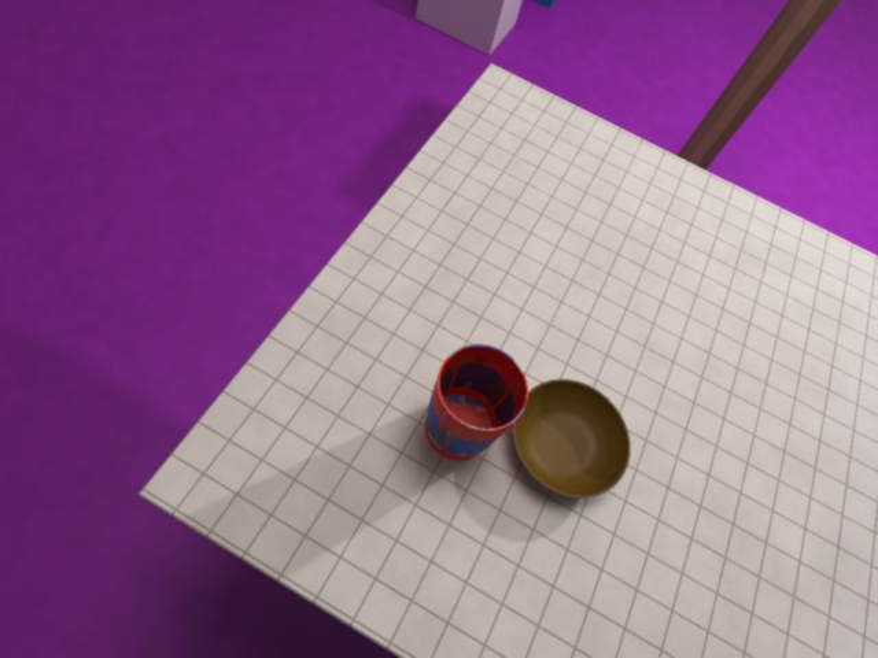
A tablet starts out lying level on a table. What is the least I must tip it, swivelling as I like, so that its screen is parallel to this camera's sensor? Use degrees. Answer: approx. 30°
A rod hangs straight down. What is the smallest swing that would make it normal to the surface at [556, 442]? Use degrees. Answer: approx. 0°
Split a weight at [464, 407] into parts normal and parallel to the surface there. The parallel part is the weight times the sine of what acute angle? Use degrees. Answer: approx. 0°
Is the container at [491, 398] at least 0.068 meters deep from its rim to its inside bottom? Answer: yes
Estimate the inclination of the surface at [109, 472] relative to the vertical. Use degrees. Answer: approx. 90°
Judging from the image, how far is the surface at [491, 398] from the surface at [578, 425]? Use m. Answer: approx. 0.125 meters
